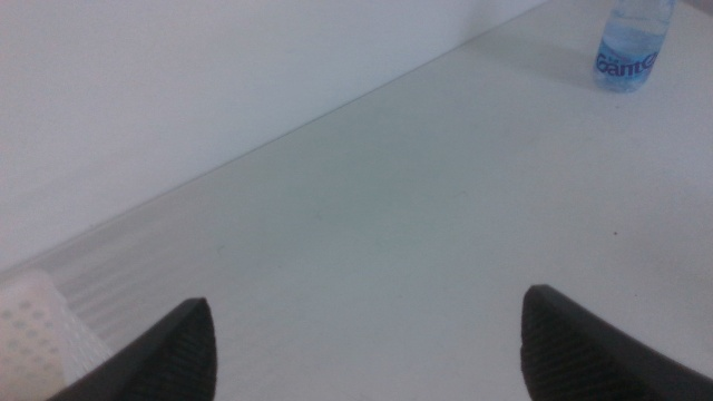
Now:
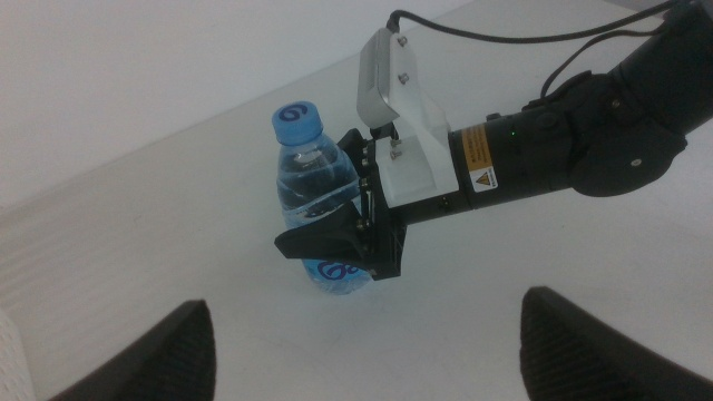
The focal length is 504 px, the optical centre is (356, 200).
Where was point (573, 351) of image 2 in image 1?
on the gripper
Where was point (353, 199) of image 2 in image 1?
moved
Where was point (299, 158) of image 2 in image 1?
moved
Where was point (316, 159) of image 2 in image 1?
moved
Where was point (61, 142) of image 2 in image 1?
[160, 178]
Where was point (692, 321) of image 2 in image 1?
out of view
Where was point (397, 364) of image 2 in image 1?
out of view
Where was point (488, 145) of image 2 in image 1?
moved
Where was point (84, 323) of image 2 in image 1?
hidden
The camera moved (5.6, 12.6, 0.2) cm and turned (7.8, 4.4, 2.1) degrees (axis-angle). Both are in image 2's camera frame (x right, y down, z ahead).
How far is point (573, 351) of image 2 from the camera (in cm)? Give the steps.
Match in image 1: it moves with the camera, so can't triangulate
Depth ≈ 9.5 cm
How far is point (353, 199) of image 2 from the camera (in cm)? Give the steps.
Match in image 1: it moved, so can't triangulate
Depth ≈ 35.0 cm
